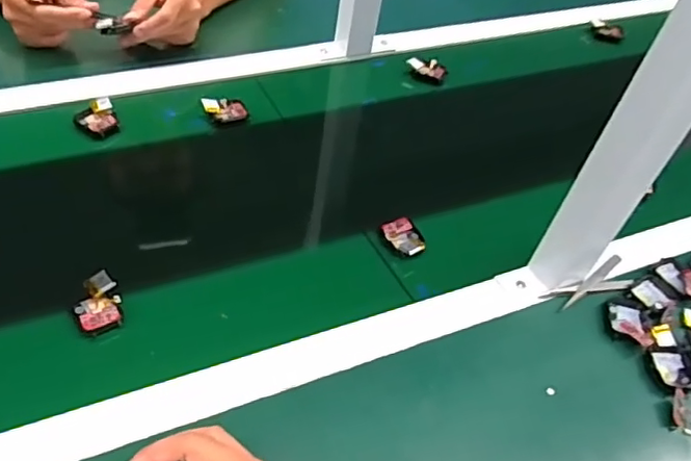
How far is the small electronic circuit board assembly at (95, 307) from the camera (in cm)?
52.1
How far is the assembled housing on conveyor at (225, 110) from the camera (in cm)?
71.7
